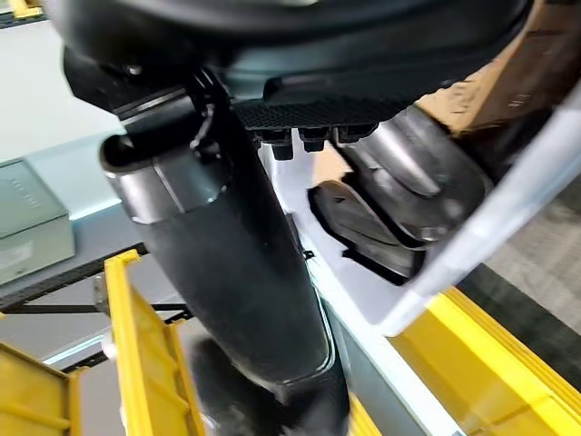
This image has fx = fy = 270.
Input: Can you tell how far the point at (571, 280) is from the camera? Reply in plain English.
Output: The camera is 0.592 m from the point at (571, 280).
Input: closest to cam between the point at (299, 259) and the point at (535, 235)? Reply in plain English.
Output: the point at (299, 259)
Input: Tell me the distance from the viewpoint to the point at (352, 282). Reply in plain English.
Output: Close to 0.576 m.
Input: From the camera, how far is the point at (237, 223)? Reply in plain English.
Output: It's about 0.060 m away.
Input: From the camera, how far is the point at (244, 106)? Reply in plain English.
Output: 0.067 m, roughly.
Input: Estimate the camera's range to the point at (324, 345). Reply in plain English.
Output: 0.095 m from the camera.
